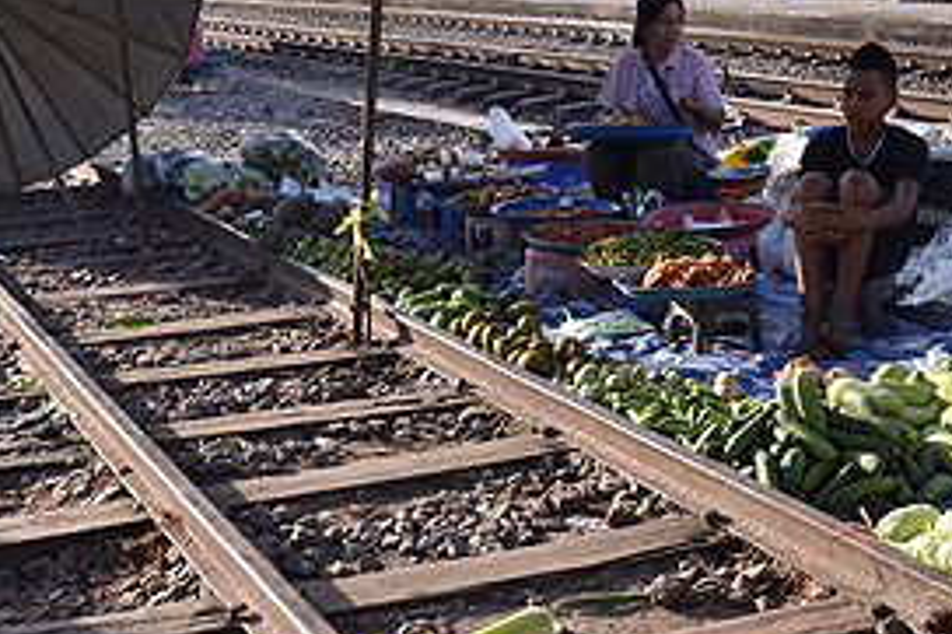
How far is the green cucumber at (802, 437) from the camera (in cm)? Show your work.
Edges: (776, 418), (836, 455)
Real size ≈ 24.3 cm
Size in pixels = sqrt((836 - 776)^2 + (455 - 418)^2) = 70 px
Focal length ≈ 1630 px
Depth = focal length * real size / size in pixels = 1630 * 24.3 / 70 = 565.8 cm
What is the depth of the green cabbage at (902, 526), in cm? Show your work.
Edges: (877, 537), (935, 507)
Real size ≈ 20.8 cm
Size in pixels = sqrt((935 - 877)^2 + (537 - 507)^2) = 65 px
Depth = focal length * real size / size in pixels = 1630 * 20.8 / 65 = 521.6 cm
